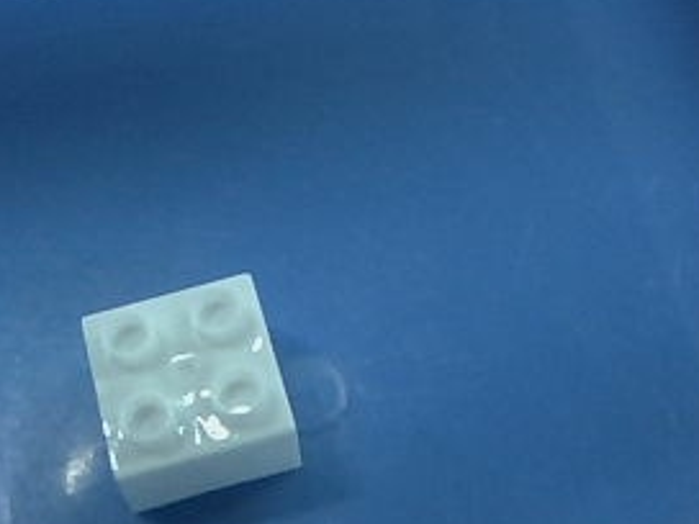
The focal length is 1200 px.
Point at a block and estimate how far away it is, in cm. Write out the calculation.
Pixel: (183, 360)
Endpoints: (162, 295), (214, 486)
Size in pixels = √((214 − 162)² + (486 − 295)²) = 198 px
Physical size ≈ 3.5 cm
Distance = focal length × physical size ÷ size in pixels = 1200 × 3.5 ÷ 198 = 21.2 cm
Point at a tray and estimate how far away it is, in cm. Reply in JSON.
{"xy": [543, 52], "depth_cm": 26.4}
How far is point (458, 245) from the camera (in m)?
0.24
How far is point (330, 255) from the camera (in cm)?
24.1
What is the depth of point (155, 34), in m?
0.27
